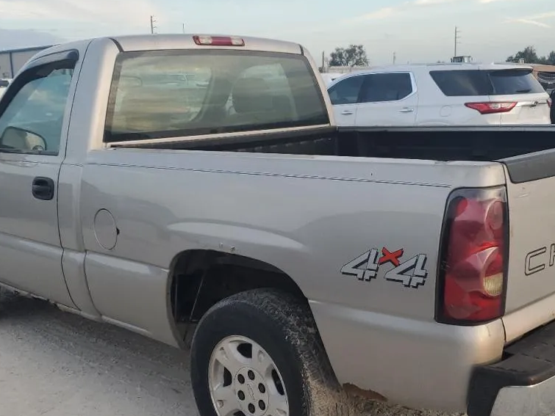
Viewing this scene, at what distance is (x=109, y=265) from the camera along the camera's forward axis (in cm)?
346

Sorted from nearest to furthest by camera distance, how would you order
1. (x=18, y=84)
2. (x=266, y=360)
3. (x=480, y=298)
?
(x=480, y=298) → (x=266, y=360) → (x=18, y=84)

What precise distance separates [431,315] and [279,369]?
0.73 metres

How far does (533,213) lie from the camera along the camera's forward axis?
230 cm

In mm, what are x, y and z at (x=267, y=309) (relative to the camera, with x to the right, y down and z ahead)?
(-36, 395, 2743)

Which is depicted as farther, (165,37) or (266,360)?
(165,37)

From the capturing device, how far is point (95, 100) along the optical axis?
3.60 meters

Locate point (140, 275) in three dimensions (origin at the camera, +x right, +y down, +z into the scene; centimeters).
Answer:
(-64, 31, 331)

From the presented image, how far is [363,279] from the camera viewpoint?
7.90 ft

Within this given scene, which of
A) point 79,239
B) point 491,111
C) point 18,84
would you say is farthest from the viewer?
point 491,111

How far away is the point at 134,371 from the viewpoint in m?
4.14

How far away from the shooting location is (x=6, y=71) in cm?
6142

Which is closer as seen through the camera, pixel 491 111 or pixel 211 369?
pixel 211 369

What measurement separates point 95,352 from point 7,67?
62.1 m

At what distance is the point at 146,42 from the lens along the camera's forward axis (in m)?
3.82

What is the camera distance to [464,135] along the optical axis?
13.9 feet

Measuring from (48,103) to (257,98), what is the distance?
3.87ft

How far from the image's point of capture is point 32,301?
562 cm

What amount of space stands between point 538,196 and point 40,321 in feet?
12.8

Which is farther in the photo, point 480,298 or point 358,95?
point 358,95

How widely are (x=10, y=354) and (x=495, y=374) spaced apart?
3.34 meters

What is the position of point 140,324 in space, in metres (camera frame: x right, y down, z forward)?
(-0.67, 0.57, 3.49)

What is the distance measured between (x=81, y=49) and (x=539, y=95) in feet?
24.4
